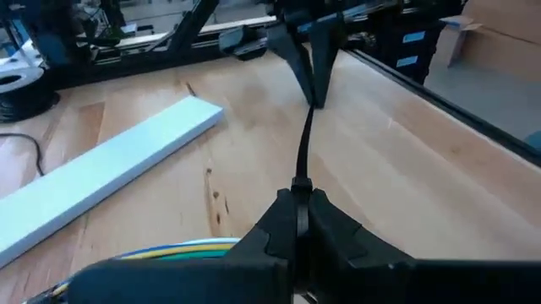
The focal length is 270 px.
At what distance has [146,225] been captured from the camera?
0.180 metres

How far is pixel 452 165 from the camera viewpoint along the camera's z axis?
0.206 metres

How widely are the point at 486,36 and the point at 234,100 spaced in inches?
110.39

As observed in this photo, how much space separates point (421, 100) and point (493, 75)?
2.529 metres

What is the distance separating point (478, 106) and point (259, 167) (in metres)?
2.157

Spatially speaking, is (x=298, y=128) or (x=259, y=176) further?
(x=298, y=128)

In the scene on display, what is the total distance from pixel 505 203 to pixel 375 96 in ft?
0.506

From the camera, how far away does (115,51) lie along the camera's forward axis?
0.382 metres

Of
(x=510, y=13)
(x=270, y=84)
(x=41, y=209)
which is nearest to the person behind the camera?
(x=41, y=209)

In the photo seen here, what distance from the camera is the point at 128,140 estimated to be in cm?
23.3

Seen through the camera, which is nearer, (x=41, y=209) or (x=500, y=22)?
(x=41, y=209)

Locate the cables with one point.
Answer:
(190, 247)

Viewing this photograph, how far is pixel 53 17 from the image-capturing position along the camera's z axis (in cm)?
31.1

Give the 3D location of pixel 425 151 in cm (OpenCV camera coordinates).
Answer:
(12.4, -0.2, 22.1)

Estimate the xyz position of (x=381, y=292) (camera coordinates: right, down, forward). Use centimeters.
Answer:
(1.7, 2.2, 4.3)

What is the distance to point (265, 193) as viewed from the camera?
0.196 meters

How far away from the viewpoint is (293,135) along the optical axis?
9.75 inches

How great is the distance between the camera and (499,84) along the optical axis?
205.1 cm
